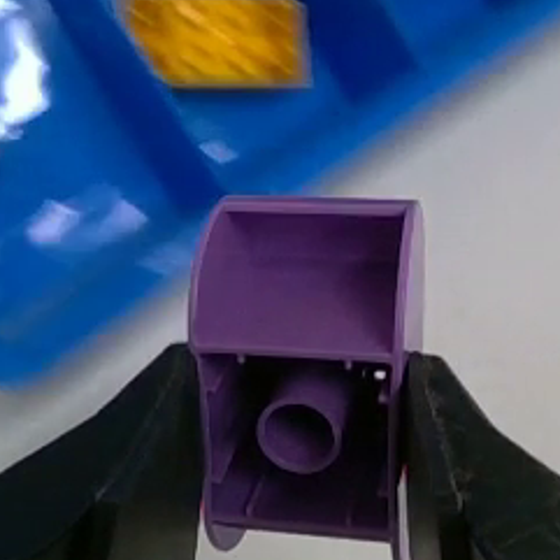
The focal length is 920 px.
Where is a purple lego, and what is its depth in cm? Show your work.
Location: (303, 312)
Edges: (296, 531), (310, 199)
Size in the image = sqrt((310 - 296)^2 + (531 - 199)^2) = 332 px
True size ≈ 5.0 cm
Distance from the camera = focal length * true size / size in the image = 920 * 5.0 / 332 = 13.9 cm
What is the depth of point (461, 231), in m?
0.387
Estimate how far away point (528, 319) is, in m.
0.400
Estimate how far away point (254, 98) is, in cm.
34.3
